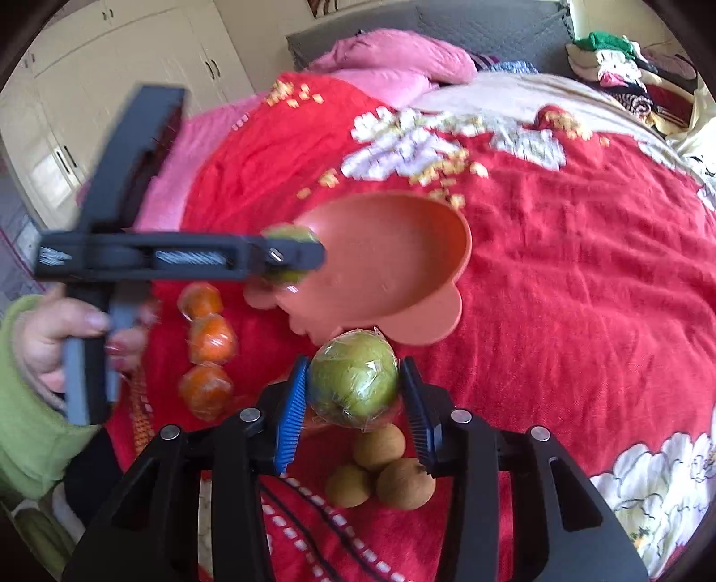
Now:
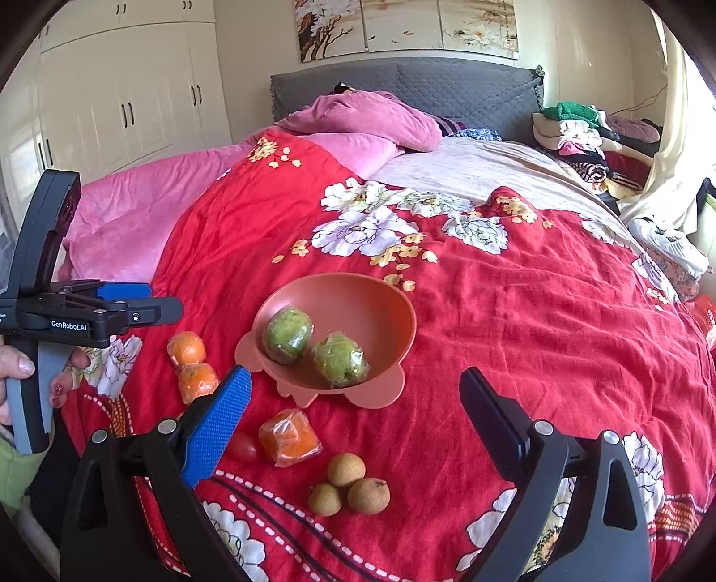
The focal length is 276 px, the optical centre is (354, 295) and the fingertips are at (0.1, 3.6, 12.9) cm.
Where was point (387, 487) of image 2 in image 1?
[431, 475]
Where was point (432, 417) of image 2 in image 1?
[498, 367]
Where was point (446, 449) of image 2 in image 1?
[518, 415]
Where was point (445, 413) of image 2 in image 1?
[516, 361]
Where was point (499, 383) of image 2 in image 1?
[584, 318]
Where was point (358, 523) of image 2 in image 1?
[389, 518]
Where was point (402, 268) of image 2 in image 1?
[447, 185]
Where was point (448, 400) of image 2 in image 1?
[520, 341]
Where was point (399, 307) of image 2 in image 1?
[449, 222]
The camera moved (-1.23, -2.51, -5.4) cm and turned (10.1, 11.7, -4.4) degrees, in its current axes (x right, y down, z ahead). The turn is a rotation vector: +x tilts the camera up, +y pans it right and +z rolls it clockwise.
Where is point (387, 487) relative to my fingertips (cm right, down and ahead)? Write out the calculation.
Same point in image 1: (431, 475)
Lens distortion: too large to triangulate
Estimated depth ~ 14.2 cm
Right of the camera ~ 2.1 cm
Down from the camera ~ 12.2 cm
From the fingertips = (right, down, depth) - fingertips = (2.1, 12.2, 14.2) - (0.1, 3.6, 12.9) = (2.0, 8.6, 1.3) cm
Between the fingers? no
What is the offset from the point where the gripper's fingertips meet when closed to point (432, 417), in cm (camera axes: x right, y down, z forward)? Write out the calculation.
Same point in image 1: (498, 367)
Lens distortion: too large to triangulate
Estimated depth ~ 17.7 cm
Right of the camera ~ 5.5 cm
Down from the camera ~ 8.7 cm
From the fingertips = (right, down, depth) - fingertips = (5.5, 8.7, 17.7) - (0.1, 3.6, 12.9) = (5.4, 5.1, 4.8) cm
Between the fingers? no
